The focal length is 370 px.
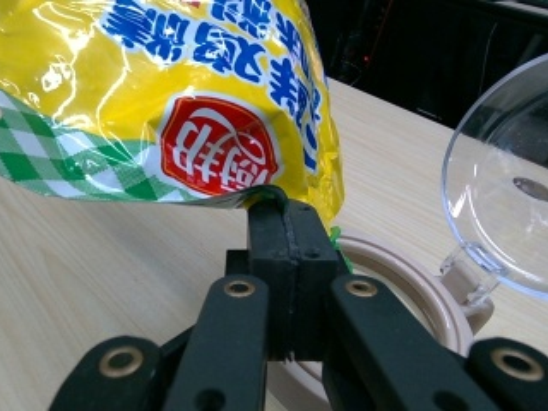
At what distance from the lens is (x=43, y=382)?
17.3 cm

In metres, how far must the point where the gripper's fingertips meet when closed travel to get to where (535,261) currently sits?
0.095

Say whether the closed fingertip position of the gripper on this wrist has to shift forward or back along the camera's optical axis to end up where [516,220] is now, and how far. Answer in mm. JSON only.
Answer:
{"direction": "forward", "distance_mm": 31}

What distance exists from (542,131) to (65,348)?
236 mm

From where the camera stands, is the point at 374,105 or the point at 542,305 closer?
the point at 542,305

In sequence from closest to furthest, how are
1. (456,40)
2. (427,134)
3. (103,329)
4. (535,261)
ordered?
(535,261), (103,329), (427,134), (456,40)

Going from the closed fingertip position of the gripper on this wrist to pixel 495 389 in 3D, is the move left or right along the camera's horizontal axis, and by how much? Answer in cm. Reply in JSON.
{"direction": "right", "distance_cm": 3.1}

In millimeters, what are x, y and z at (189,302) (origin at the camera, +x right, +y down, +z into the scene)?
(-53, 60, 227)

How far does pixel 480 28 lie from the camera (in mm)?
1682

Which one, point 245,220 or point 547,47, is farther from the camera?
point 547,47

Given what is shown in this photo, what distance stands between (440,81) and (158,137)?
2060 millimetres

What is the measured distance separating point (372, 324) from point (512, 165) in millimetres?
117

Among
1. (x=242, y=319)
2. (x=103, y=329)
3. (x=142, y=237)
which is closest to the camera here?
(x=242, y=319)

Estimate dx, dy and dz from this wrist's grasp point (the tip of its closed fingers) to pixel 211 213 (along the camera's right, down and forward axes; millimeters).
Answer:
(-51, 0, 183)

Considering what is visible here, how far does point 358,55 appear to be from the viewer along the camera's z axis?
204.2 cm

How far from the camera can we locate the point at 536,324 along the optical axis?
0.914ft

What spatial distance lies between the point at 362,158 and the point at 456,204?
10.98 inches

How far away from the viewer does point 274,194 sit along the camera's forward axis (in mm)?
107

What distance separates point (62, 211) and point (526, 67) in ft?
0.923

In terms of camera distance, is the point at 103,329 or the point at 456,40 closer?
the point at 103,329

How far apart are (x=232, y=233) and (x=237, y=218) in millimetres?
19

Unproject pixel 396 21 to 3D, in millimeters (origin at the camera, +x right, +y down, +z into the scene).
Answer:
(606, -918, 1894)

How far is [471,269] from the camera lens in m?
0.147

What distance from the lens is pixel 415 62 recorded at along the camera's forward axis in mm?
1889

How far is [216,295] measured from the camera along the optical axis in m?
0.068

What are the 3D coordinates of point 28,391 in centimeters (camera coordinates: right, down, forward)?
(-11.8, 8.9, 16.9)

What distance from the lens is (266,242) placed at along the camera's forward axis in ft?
0.280
